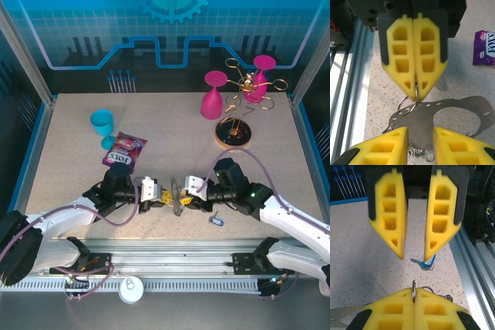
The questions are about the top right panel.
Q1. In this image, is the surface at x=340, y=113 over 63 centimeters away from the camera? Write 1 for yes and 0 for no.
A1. 0

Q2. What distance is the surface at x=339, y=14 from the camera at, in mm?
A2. 325 millimeters, roughly.

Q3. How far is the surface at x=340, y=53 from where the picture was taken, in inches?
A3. The surface at x=340, y=53 sits about 13.1 inches away.

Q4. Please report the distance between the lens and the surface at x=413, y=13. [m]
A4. Maybe 0.100 meters.

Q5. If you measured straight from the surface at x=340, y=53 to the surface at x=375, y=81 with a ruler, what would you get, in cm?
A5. ~12.2 centimeters

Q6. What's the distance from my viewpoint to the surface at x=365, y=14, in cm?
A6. I'd say 11.9 centimeters.

